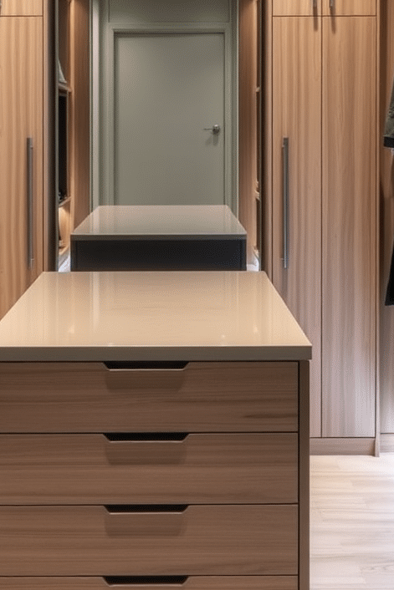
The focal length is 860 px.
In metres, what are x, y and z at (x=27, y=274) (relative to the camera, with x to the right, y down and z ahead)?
(-0.71, -0.09, 3.64)

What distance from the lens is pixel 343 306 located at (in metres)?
3.71

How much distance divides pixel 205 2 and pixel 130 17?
1.10 feet

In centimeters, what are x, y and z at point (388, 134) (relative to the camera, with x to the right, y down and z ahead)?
(75, -62, 333)

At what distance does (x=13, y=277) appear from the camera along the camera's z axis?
3.64 m

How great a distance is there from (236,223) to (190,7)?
40.1 inches

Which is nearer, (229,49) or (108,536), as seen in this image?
(108,536)

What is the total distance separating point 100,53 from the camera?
3658 millimetres

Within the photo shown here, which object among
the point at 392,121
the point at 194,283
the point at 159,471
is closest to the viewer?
the point at 159,471

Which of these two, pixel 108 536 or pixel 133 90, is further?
pixel 133 90

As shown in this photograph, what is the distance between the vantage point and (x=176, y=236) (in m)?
3.03

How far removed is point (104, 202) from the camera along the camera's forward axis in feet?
12.4

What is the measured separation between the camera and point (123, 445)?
1901 millimetres

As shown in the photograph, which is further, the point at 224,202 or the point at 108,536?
the point at 224,202

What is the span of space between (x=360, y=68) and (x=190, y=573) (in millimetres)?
2357

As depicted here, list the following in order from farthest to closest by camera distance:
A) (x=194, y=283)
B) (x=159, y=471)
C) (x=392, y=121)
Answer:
(x=392, y=121) → (x=194, y=283) → (x=159, y=471)

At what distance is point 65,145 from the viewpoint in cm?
372

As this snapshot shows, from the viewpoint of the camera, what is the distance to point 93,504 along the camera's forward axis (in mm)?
1915

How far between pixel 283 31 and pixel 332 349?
1.36m

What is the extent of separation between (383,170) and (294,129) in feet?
1.39

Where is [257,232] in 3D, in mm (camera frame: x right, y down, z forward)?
(259, -271, 3732)

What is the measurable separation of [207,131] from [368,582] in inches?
76.2

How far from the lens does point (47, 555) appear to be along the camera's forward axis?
1.92 m
